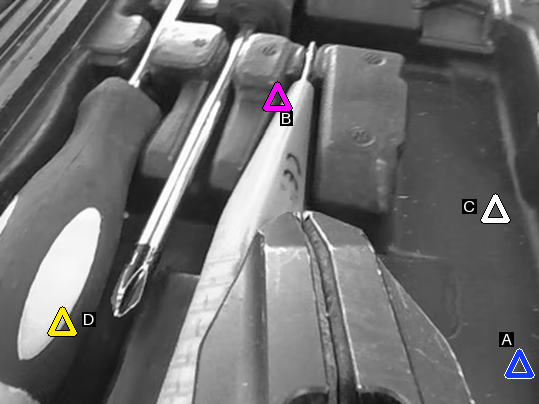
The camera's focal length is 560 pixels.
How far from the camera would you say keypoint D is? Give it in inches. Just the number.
3.7
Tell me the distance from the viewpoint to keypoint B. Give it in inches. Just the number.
5.2
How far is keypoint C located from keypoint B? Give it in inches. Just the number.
2.2
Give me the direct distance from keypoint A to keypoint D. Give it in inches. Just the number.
3.2
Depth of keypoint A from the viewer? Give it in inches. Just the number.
4.1
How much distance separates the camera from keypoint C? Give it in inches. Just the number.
5.1
